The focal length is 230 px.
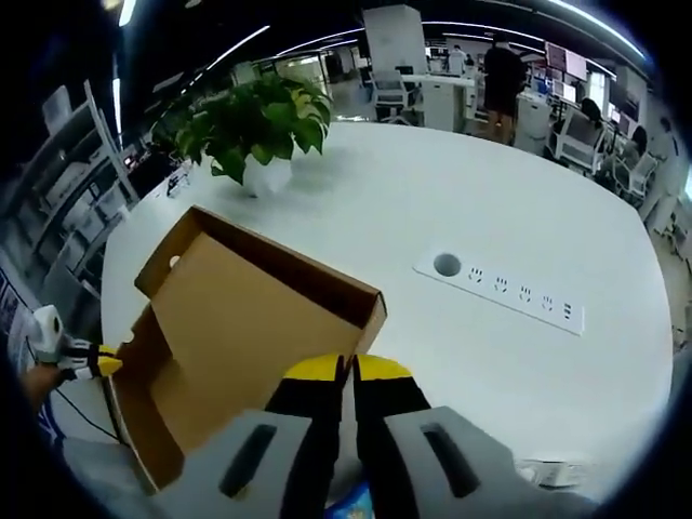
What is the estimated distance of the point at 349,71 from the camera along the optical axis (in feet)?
13.81

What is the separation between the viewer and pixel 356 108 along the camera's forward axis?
363.7 centimetres

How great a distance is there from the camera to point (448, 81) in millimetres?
1902

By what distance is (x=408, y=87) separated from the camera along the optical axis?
228.4 centimetres

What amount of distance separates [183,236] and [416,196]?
416mm

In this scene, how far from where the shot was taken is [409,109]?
8.098 feet

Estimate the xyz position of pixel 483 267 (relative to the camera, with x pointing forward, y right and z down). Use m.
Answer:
(0.291, 0.201, 0.017)

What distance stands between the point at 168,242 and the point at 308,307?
0.777ft

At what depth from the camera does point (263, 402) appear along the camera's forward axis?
13.8 centimetres

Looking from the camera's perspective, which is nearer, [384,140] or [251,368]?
[251,368]

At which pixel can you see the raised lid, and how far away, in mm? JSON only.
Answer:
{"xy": [258, 314], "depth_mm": 185}

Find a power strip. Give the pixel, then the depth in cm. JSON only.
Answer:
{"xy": [504, 287], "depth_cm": 26.3}

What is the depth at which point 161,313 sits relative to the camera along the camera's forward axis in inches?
8.48

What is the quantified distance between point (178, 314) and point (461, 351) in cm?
33.2

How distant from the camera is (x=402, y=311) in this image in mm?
276

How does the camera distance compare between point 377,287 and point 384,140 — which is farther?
point 384,140

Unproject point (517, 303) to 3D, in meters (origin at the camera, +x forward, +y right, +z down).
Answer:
(0.242, 0.233, 0.065)

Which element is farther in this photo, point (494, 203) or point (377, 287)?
point (494, 203)

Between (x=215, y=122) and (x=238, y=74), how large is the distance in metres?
6.59
